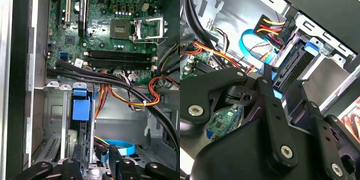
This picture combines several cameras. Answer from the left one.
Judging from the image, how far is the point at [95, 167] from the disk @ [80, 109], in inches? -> Around 4.4 inches.
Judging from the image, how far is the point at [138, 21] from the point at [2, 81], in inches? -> Around 13.3 inches.
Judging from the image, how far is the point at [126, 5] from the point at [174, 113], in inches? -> Around 10.0 inches.
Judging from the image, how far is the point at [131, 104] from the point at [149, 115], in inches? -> Around 2.7 inches.
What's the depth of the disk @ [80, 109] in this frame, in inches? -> About 7.5 inches.
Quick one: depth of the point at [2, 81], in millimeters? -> It's about 339 millimeters away.
